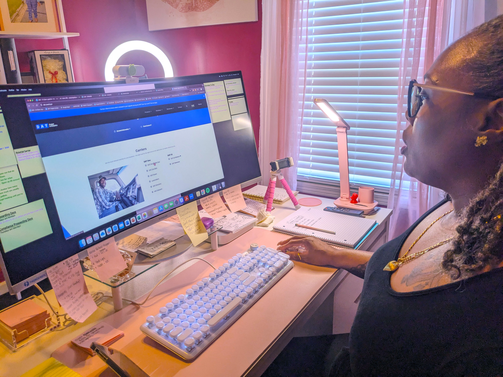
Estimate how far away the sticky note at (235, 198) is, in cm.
120.4
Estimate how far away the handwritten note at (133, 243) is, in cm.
106.0
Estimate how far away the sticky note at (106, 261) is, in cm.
83.3
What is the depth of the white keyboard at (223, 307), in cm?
81.5
